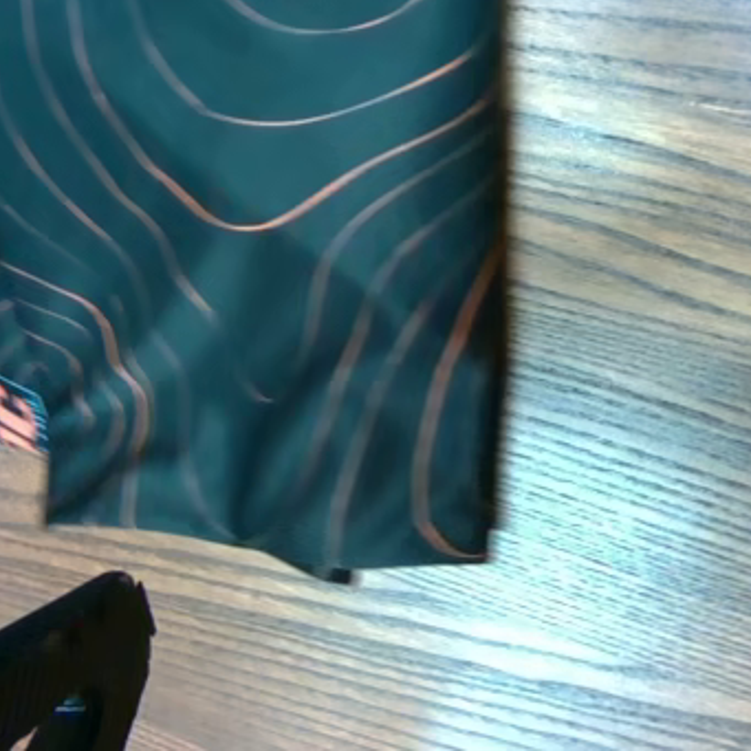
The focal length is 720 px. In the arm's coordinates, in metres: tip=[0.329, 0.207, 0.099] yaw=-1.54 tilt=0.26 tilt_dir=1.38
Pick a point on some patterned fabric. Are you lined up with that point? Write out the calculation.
Patterned fabric: at (223, 320)
Going straight down, the gripper lands at: (567, 341)
Error right in the picture ≈ -0.103 m
Error up in the picture ≈ -0.003 m
Picture right, in the arm's axes = (cos(yaw), sin(yaw)) = (cos(-1.54), sin(-1.54)) = (0.031, -1.000)
Picture up, in the arm's axes = (-sin(yaw), cos(yaw)) = (1.000, 0.031)
Move = error right * picture right + error up * picture up = -0.103 * (0.031, -1.000) + (-0.003) * (1.000, 0.031) = (-0.006, 0.103) m
Goal = tip + move = (0.329, 0.207) + (-0.006, 0.103) = (0.323, 0.310) m
Distance to move = sqrt((-0.006)^2 + 0.103^2) = 0.103 m
Lined up (within 0.02 m)? 0.103 >= 0.02, so no
